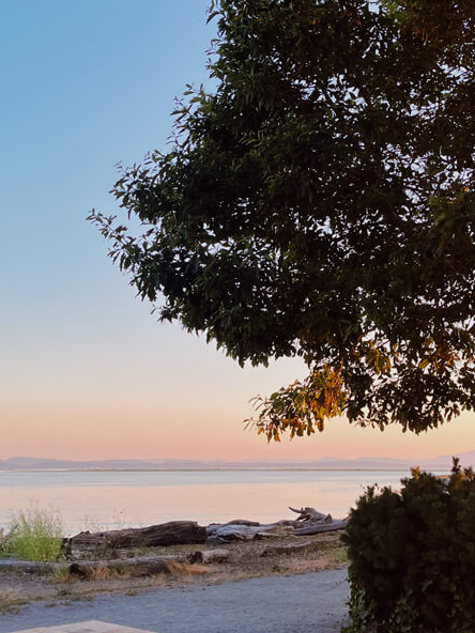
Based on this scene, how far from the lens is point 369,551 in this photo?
735 centimetres

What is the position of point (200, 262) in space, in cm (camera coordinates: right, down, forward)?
(-33, -49, 835)

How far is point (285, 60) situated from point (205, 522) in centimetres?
1568

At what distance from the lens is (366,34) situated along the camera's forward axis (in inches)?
315

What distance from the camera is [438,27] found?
318 inches

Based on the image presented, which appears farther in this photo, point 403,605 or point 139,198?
point 139,198

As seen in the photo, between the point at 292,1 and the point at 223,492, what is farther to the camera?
the point at 223,492

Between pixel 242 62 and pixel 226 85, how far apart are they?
0.33 metres

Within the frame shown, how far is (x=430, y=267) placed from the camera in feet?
23.2

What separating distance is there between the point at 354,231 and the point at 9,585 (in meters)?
7.22

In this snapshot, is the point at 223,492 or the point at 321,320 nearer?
the point at 321,320

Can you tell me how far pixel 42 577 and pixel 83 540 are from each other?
287 centimetres

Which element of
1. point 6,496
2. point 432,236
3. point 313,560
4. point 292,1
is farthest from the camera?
point 6,496

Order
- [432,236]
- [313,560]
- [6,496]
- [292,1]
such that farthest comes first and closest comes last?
[6,496] > [313,560] > [292,1] > [432,236]

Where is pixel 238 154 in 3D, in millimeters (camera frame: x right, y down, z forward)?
(5, -1488, 8405)

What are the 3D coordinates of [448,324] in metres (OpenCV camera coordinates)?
(1.82, 0.07, 7.84)

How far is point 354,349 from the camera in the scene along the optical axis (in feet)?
27.8

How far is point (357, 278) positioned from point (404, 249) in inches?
18.3

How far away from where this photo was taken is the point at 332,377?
28.9ft

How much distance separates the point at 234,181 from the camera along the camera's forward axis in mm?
8173

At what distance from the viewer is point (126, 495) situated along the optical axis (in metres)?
35.2

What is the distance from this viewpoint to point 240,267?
26.3 ft

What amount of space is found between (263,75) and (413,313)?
2399mm
